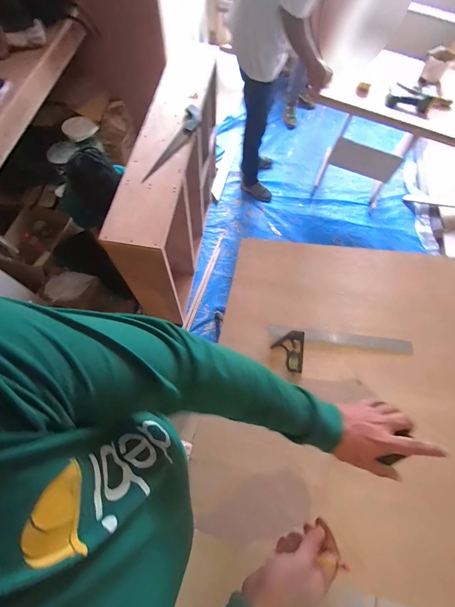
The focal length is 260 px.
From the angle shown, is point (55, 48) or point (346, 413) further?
point (55, 48)

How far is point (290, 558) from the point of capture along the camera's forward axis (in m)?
0.346

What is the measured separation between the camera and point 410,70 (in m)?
1.416

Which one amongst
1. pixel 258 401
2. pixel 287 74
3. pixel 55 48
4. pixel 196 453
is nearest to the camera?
pixel 258 401

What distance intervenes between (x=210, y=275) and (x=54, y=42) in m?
1.236

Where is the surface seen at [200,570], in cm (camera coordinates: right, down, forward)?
(-4.6, 44.9, 44.5)

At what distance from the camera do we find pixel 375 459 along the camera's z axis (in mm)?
383

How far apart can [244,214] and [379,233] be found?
37.28 inches

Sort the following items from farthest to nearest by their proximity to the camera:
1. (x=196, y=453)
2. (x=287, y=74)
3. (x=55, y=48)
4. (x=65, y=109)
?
(x=287, y=74) > (x=65, y=109) > (x=55, y=48) > (x=196, y=453)

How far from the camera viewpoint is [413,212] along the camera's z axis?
1.928 meters

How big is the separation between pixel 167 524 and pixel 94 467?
13.6 centimetres

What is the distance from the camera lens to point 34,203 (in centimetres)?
152.0

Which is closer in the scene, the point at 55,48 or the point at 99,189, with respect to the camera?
the point at 55,48

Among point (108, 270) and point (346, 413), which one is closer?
point (346, 413)

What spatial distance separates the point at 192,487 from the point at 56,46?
1692 millimetres

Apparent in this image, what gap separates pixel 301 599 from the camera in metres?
0.323

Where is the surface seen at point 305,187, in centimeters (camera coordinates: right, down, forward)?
(58.2, -86.2, 196.7)

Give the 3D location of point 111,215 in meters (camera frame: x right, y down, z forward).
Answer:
(-0.380, -0.288, 0.864)

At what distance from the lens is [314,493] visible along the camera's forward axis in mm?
476

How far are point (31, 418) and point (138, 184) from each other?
0.930 metres

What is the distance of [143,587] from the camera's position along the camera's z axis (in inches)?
9.70

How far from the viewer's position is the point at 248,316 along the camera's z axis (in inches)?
24.91

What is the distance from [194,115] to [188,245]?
55.1 centimetres
